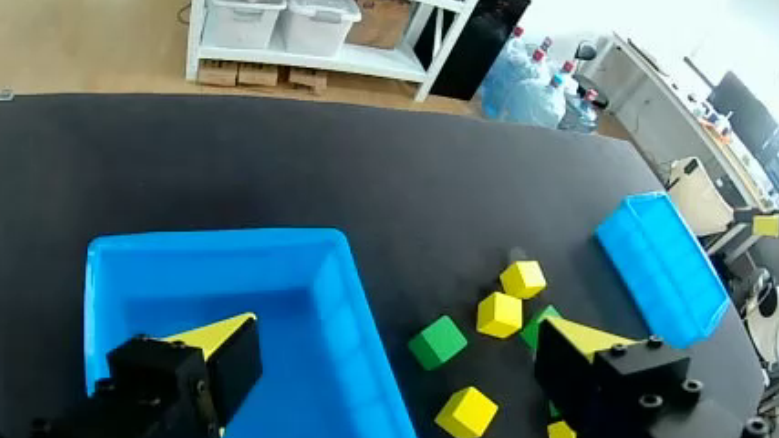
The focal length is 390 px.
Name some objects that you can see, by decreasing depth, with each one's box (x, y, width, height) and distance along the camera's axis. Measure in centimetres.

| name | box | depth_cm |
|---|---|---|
| white metal shelf | [199, 31, 226, 53] | 176.6 |
| large plastic water bottle | [504, 75, 62, 55] | 171.6 |
| large blue plastic tray | [597, 193, 131, 156] | 39.3 |
| yellow cube | [500, 261, 45, 38] | 34.9 |
| yellow cube | [476, 292, 46, 47] | 30.9 |
| green cube | [409, 316, 58, 54] | 27.5 |

